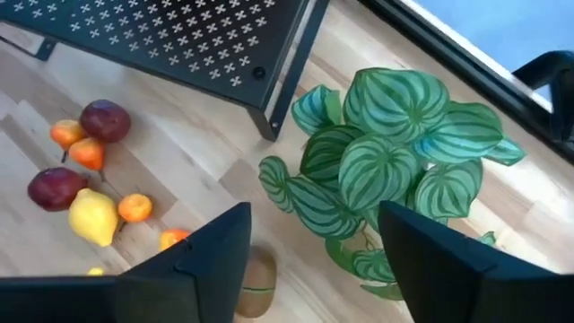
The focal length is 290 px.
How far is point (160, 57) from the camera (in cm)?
20.5
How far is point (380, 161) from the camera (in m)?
0.191
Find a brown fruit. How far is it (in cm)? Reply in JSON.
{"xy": [104, 117], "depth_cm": 30.2}
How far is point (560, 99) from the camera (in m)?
0.296
